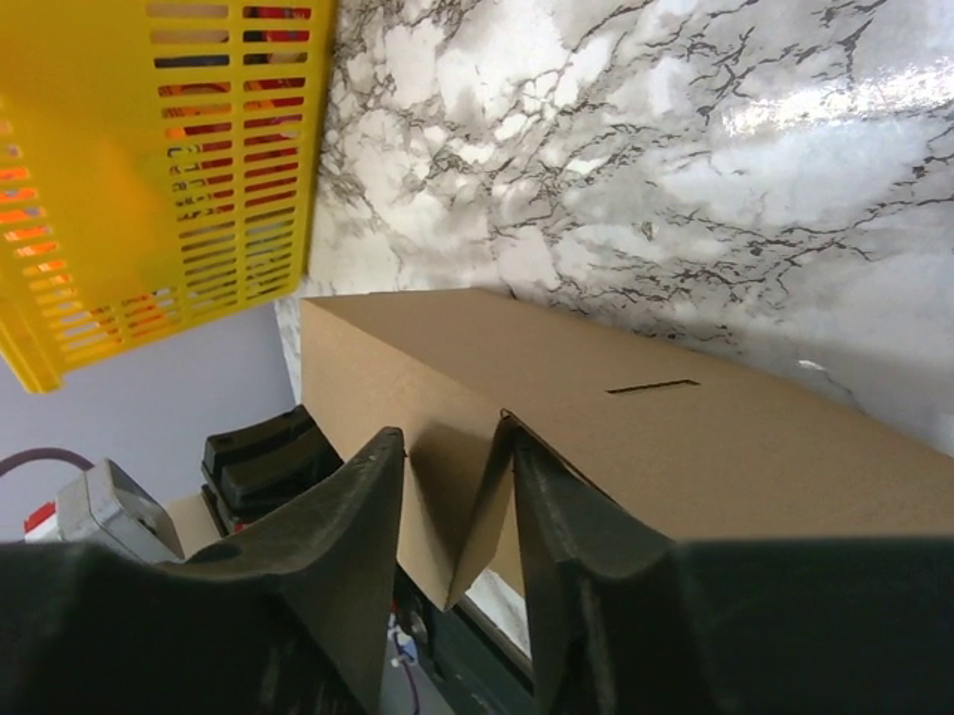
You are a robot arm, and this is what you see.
Q1. Would you say the cardboard near x=710, y=447 is less than 9 centimetres from the gripper's fingertips? Return a boolean.
A1. true

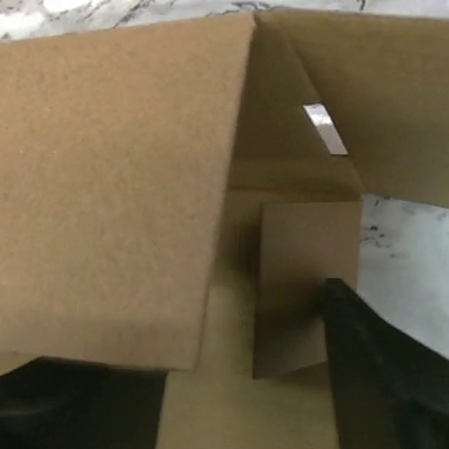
Q2. Would you say the cardboard near x=24, y=199 is less than 3.9 centimetres from the gripper's fingertips? Return a boolean.
A2. false

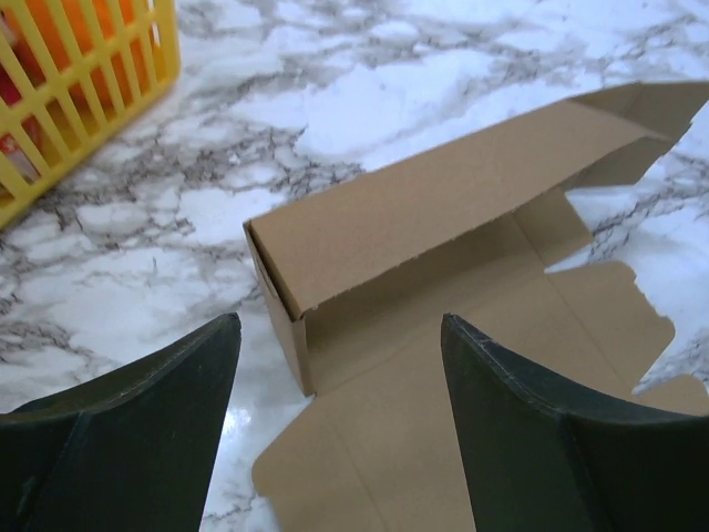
Q3. Would you say the cardboard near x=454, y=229 is less than 20 centimetres from the gripper's fingertips? Return a boolean.
A3. true

